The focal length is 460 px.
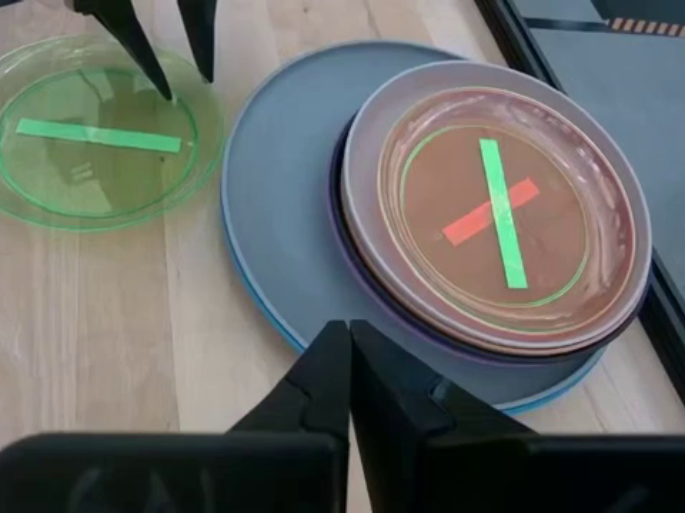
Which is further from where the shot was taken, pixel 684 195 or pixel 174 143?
pixel 684 195

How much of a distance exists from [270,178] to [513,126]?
15.8cm

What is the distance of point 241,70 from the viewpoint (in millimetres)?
339

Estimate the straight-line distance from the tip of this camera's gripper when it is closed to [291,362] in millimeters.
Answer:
145

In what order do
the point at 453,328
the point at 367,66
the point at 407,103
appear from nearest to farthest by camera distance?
1. the point at 453,328
2. the point at 407,103
3. the point at 367,66

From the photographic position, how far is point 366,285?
245mm

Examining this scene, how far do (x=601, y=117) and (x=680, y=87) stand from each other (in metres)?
0.54

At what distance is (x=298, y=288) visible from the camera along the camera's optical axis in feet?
0.84

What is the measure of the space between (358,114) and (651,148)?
2.10 meters

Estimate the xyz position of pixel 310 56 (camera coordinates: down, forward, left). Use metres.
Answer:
(-0.143, 0.329, 0.023)

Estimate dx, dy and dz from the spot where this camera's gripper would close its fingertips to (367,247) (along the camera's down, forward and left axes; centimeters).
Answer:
(-2.4, 13.0, -1.2)

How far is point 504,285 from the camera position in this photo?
26.7 cm

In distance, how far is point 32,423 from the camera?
0.20 metres

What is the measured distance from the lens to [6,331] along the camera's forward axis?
21.5 centimetres

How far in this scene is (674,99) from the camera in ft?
7.06

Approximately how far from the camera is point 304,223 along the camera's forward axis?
0.28 metres

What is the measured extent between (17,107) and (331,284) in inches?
8.94

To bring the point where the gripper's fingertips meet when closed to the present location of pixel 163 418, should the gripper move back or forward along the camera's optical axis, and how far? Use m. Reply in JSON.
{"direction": "forward", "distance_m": 0.108}

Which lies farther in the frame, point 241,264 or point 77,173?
point 77,173

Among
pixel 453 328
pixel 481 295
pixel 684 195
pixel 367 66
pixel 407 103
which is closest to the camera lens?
pixel 453 328

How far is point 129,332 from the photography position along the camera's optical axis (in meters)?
0.23

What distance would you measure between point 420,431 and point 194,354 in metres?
0.20

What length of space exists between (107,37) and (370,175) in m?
0.22

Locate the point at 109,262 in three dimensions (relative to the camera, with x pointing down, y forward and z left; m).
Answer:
(0.004, 0.245, 0.129)

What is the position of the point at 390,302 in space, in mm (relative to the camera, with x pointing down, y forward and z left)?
(24, 240, -24)

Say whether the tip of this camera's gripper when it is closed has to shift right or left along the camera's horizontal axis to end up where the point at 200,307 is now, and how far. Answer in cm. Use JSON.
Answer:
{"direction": "left", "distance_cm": 7.8}

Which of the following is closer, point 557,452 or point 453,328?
point 557,452
